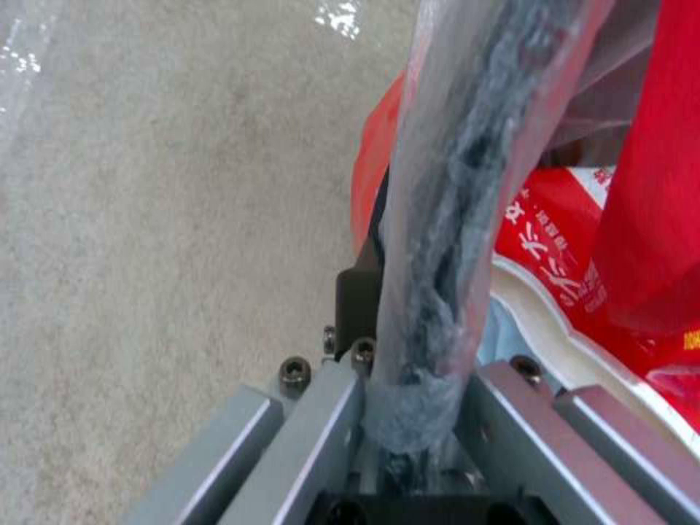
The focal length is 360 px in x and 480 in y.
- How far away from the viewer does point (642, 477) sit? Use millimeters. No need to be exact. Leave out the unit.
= 69
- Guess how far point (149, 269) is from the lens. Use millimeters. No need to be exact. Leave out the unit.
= 396
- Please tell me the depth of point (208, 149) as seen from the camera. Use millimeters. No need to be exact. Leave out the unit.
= 408
